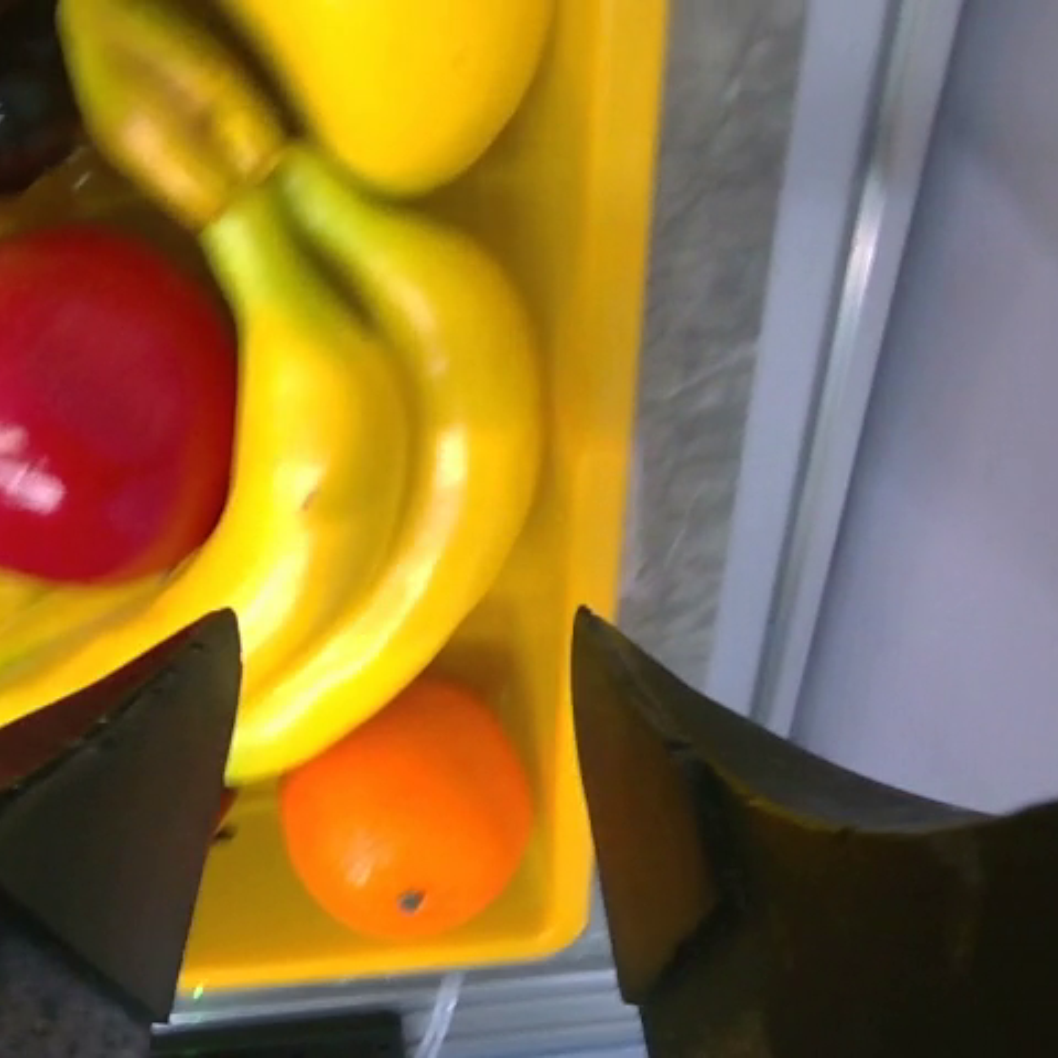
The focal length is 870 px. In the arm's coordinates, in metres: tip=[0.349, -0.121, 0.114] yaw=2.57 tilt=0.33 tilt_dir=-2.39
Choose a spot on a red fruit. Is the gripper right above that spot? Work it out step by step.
Red fruit: pixel (49, 386)
Where the gripper would land: (392, 524)
Offset right in the image ≈ -0.060 m
Offset up in the image ≈ 0.034 m
Image right, in the arm's axes = (cos(yaw), sin(yaw)) = (cos(2.57), sin(2.57)) = (-0.841, 0.541)
Image up, in the arm's axes = (-sin(yaw), cos(yaw)) = (-0.541, -0.841)
Move = offset right · image right + offset up · image up = -0.060 · (-0.841, 0.541) + 0.034 · (-0.541, -0.841) = (0.032, -0.061) m
Goal = tip + move = (0.349, -0.121) + (0.032, -0.061) = (0.381, -0.182) m
Length of the move = √(0.032² + (-0.061)²) = 0.069 m
Lined up (within 0.02 m)? 0.069 ≥ 0.02, so no
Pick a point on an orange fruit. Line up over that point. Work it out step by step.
Orange fruit: pixel (406, 825)
Where the gripper would land: (392, 524)
Offset right in the image ≈ 0.001 m
Offset up in the image ≈ -0.100 m
Image right, in the arm's axes = (cos(yaw), sin(yaw)) = (cos(2.57), sin(2.57)) = (-0.841, 0.541)
Image up, in the arm's axes = (-sin(yaw), cos(yaw)) = (-0.541, -0.841)
Move = offset right · image right + offset up · image up = 0.001 · (-0.841, 0.541) + (-0.100) · (-0.541, -0.841) = (0.053, 0.085) m
Goal = tip + move = (0.349, -0.121) + (0.053, 0.085) = (0.402, -0.036) m
Length of the move = √(0.053² + 0.085²) = 0.100 m
Lined up already (within 0.02 m)? 0.100 ≥ 0.02, so no
